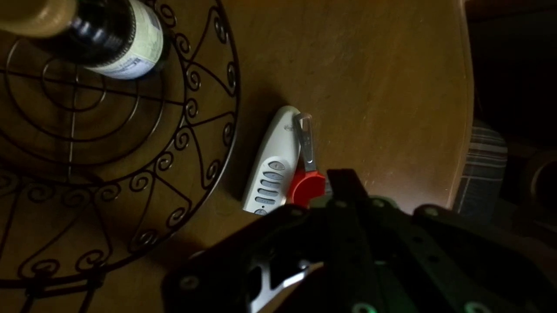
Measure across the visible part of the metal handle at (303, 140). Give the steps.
Real span: about 6.8 cm
Opposite edges: (301, 113), (307, 172)
Span in pixels = sqrt((307 - 301)^2 + (172 - 113)^2) = 59 px
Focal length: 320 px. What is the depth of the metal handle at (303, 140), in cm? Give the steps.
Distance = focal length * real span / span in pixels = 320 * 6.8 / 59 = 36.9 cm
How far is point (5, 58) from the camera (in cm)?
29.6
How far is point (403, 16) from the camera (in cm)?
37.2
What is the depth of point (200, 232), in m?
0.390
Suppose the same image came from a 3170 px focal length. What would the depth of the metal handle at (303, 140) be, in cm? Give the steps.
Distance = focal length * real span / span in pixels = 3170 * 6.8 / 59 = 365.4 cm
